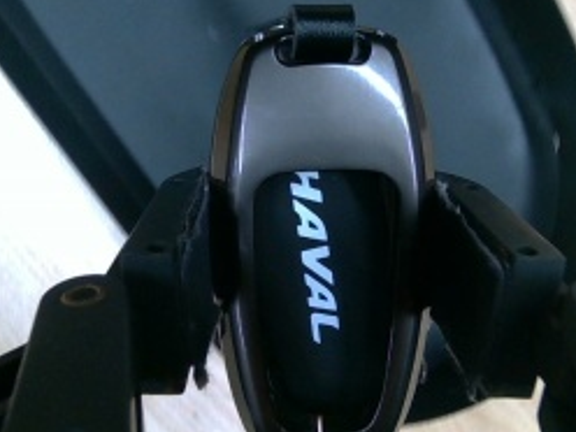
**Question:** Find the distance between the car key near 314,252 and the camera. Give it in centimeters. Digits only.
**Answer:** 9.0

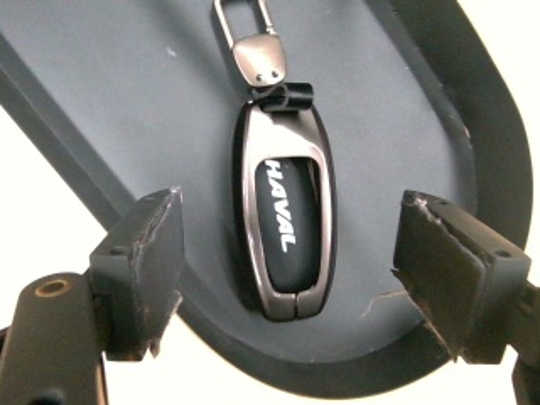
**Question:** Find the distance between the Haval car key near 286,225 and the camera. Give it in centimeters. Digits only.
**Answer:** 15.1

